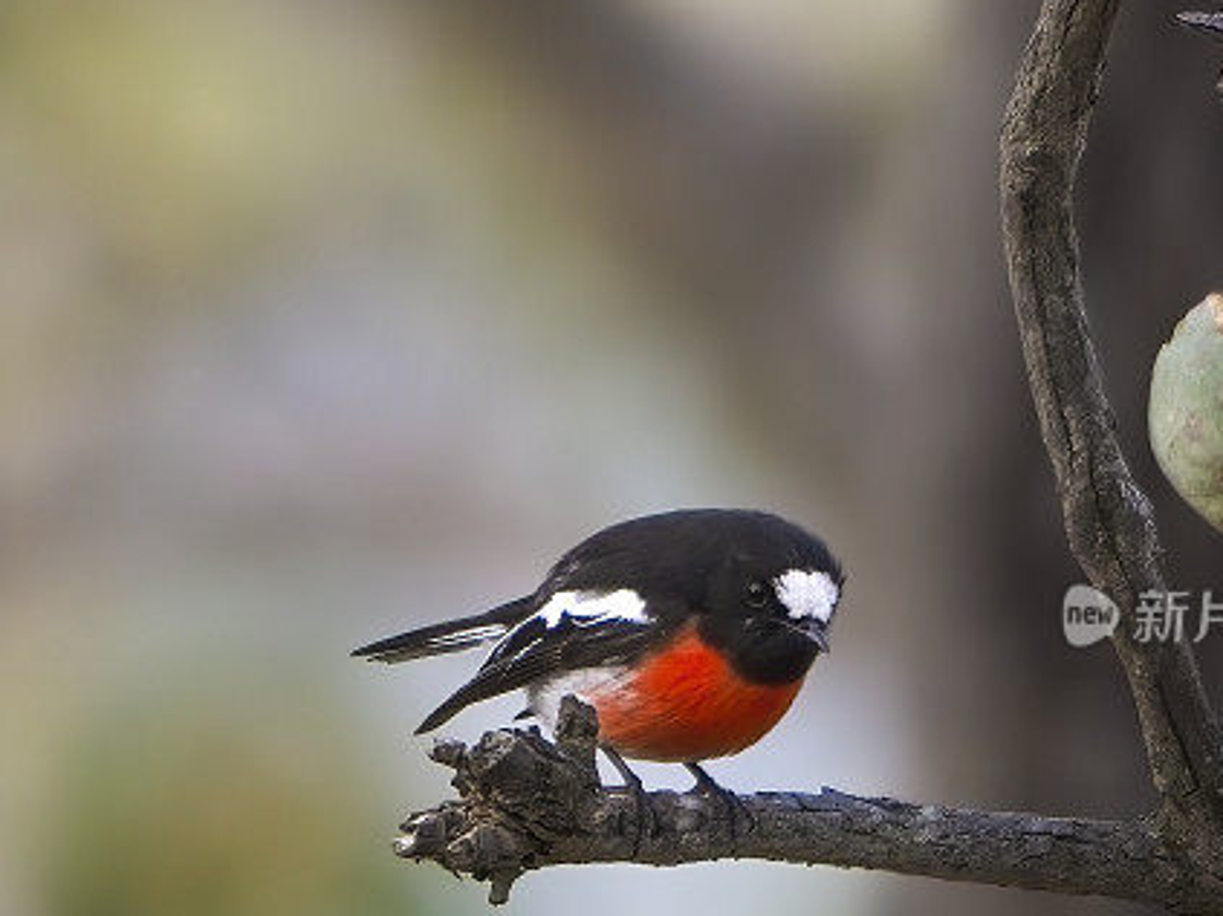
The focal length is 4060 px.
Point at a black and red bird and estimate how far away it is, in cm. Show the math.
Pixel: (654, 634)
Edges: (354, 651), (834, 605)
Size in the image = sqrt((834 - 354)^2 + (651 - 605)^2) = 482 px
True size ≈ 12.0 cm
Depth = focal length * true size / size in the image = 4060 * 12.0 / 482 = 101.1 cm
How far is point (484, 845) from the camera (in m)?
0.749
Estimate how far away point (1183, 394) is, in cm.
81.7
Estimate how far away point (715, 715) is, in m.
1.021
